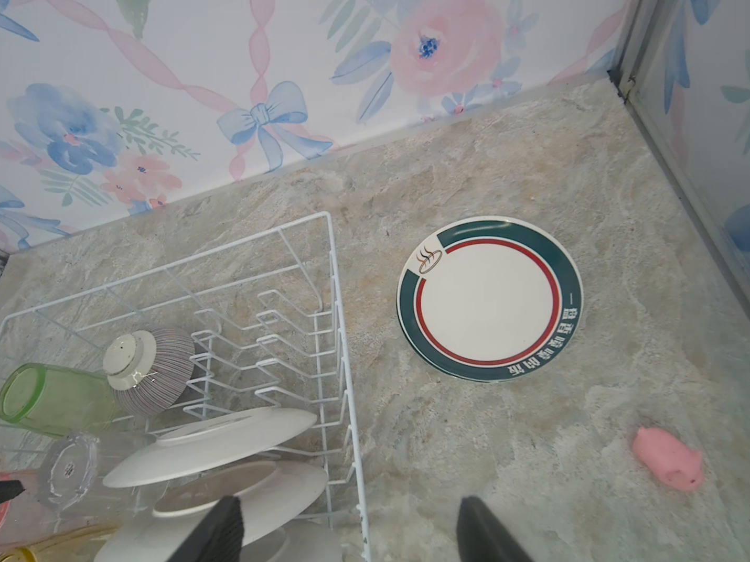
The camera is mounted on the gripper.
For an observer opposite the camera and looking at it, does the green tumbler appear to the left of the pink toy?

no

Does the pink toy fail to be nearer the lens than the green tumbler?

no

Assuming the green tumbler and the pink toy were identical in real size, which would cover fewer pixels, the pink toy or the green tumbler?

the green tumbler

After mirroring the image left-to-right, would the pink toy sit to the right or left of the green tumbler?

left

